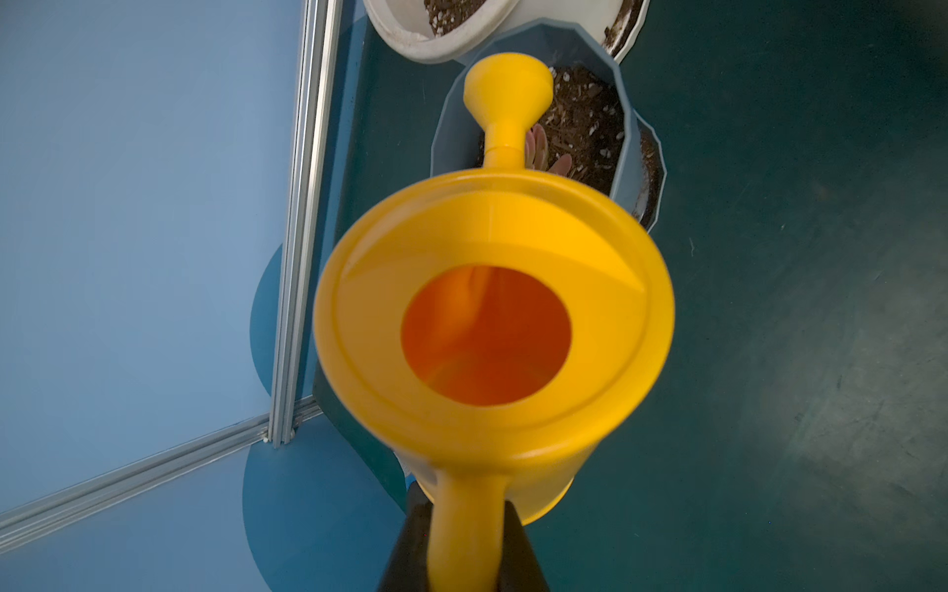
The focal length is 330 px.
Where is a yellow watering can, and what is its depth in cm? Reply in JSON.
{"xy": [462, 230], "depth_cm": 8.8}
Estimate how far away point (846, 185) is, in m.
0.213
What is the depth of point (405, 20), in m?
0.232
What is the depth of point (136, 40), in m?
0.297
